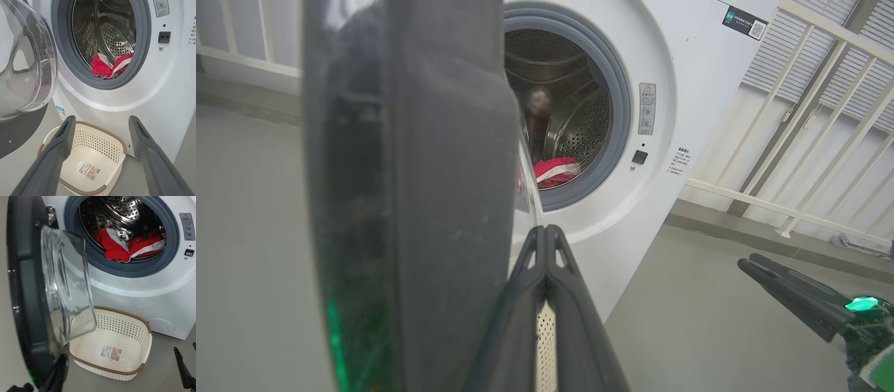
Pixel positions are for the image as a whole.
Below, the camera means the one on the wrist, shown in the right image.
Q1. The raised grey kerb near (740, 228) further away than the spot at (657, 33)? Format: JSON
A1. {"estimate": true}

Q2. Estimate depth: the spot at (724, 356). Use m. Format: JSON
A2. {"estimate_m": 0.720}

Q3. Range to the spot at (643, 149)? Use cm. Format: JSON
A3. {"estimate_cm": 47.2}

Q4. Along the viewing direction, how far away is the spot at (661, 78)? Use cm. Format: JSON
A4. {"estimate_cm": 41.4}

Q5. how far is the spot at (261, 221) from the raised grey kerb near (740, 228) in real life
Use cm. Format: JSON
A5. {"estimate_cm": 199.6}

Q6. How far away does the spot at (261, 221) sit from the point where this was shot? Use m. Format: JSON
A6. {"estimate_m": 0.713}

